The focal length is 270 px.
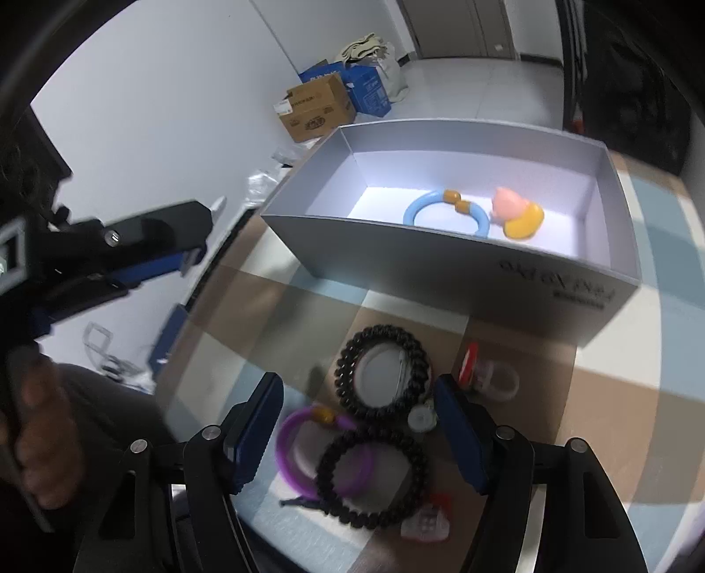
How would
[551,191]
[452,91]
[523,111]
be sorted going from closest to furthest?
[551,191] → [523,111] → [452,91]

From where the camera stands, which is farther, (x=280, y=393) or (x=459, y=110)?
(x=459, y=110)

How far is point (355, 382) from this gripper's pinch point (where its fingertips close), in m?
0.013

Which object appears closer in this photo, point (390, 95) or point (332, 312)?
point (332, 312)

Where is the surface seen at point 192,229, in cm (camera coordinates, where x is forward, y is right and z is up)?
(8.3, -6.1, 2.8)

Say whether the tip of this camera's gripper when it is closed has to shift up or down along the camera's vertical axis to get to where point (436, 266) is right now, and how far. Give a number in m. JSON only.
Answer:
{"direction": "up", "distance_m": 0.053}

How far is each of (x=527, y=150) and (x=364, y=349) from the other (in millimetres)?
152

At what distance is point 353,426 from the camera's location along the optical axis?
12.2cm

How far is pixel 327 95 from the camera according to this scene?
0.785m

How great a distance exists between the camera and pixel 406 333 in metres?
0.138

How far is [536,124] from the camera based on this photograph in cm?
77.1

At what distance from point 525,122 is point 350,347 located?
125.0 centimetres

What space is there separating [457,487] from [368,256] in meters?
0.118

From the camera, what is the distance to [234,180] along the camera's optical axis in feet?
2.938

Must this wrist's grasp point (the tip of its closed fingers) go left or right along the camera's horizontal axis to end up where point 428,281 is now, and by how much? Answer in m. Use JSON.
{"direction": "right", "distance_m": 0.031}

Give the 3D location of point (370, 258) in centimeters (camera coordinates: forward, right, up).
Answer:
(12.8, 0.5, 2.3)

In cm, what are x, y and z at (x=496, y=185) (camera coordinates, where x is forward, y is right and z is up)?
(15.1, 9.0, 8.0)

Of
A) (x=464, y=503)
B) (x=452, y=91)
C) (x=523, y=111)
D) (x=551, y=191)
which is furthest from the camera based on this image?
(x=452, y=91)

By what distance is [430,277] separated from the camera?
0.386 ft

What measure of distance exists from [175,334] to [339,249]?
0.849 metres

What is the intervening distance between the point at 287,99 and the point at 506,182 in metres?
1.047

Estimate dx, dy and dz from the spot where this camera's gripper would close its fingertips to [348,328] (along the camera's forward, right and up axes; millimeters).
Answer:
(30, -8, 23)

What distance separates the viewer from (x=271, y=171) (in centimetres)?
94.5

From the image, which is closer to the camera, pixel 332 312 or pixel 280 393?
pixel 280 393

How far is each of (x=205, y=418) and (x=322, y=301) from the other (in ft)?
0.405

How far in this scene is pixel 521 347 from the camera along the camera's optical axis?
4.62 inches

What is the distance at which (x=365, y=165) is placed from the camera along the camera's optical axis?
19.2 cm
